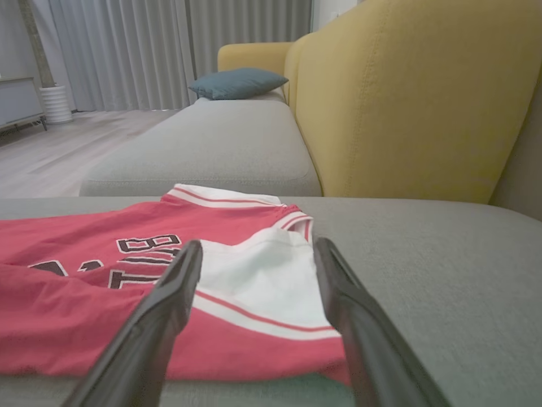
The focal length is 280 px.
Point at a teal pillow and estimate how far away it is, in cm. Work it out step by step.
Location: (245, 82)
Edges: (194, 91), (282, 76)
Size in the image = sqrt((282 - 194)^2 + (91 - 76)^2) = 89 px
Real size: about 55.3 cm
Depth = focal length * real size / size in the image = 280 * 55.3 / 89 = 174.0 cm
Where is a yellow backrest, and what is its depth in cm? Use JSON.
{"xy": [413, 83], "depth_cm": 43.2}
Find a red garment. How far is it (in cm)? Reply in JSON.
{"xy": [19, 312], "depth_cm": 19.9}
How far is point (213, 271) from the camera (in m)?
0.238
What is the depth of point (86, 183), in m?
0.632
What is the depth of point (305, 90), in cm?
105.2
